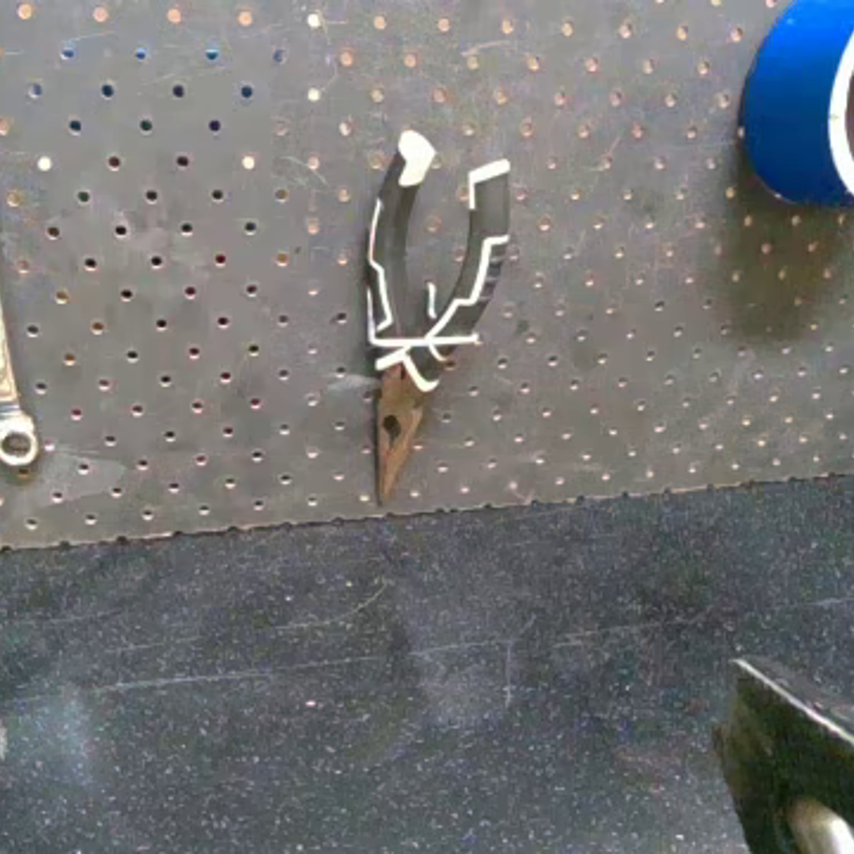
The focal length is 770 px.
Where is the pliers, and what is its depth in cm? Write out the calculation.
Pixel: (423, 323)
Endpoints: (368, 307), (477, 341)
Apparent size = sqrt((477 - 368)^2 + (341 - 307)^2) = 114 px
Actual size ≈ 4.9 cm
Distance = focal length * actual size / apparent size = 770 * 4.9 / 114 = 33.1 cm
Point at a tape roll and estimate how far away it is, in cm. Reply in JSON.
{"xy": [824, 58], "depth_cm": 29.6}
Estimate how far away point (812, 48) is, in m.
0.301
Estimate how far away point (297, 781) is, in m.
0.257
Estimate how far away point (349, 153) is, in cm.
30.8
